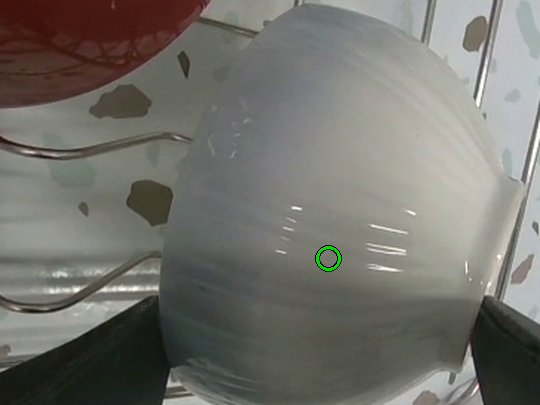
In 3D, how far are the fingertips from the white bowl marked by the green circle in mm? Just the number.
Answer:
34
